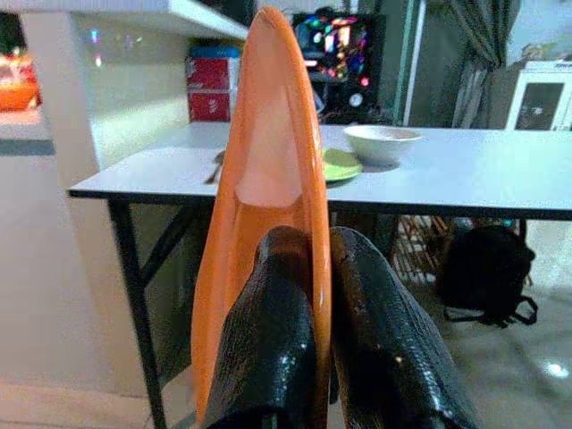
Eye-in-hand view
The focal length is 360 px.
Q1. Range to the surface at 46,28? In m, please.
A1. Roughly 0.649 metres.

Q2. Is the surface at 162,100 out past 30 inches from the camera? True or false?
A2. True

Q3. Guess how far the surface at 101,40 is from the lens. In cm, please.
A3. Somewhere near 74.7 centimetres.

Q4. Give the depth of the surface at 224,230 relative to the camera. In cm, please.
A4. Estimated at 21.4 centimetres.

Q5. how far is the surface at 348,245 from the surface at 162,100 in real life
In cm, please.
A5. 107.2 centimetres

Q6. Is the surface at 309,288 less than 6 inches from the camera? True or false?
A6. True

